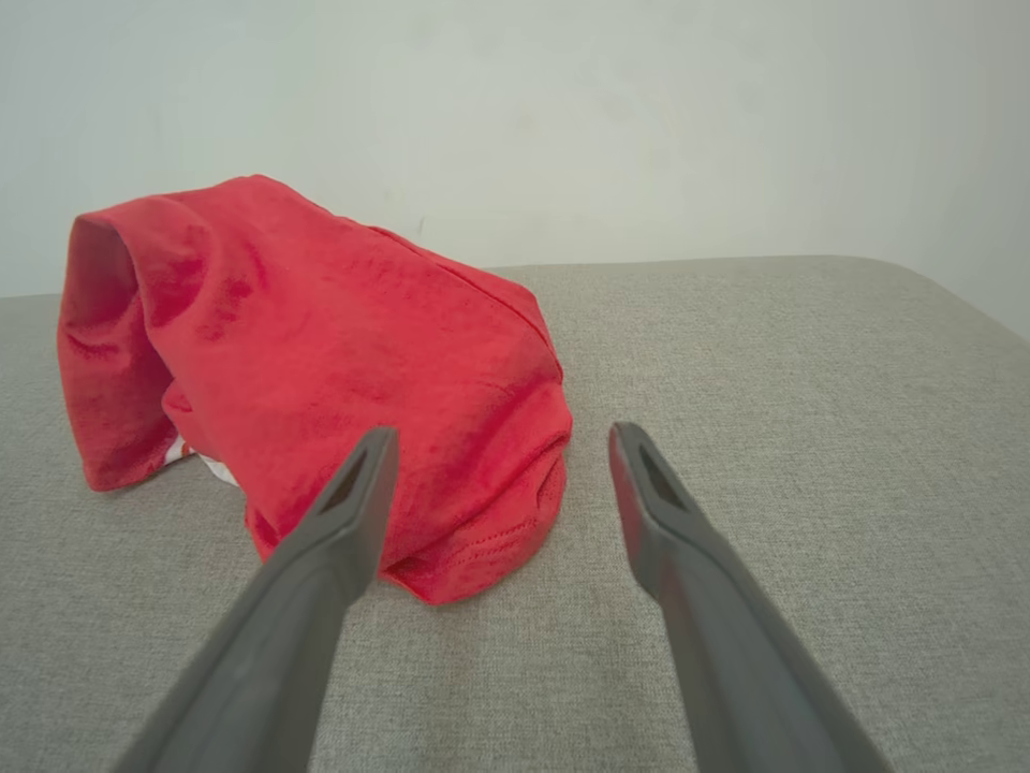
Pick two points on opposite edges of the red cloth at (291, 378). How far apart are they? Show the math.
Real span ≈ 21.8 cm
Edge pixels: (66, 286), (563, 489)
Span in the image = √((563 - 66)² + (489 - 286)²) = 537 px
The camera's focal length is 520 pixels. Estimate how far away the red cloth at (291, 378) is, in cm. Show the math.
Distance from the camera = focal length × real span / span in the image = 520 × 21.8 / 537 = 21.1 cm
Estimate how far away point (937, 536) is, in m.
0.202
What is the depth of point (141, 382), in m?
0.223
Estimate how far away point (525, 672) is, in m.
0.173
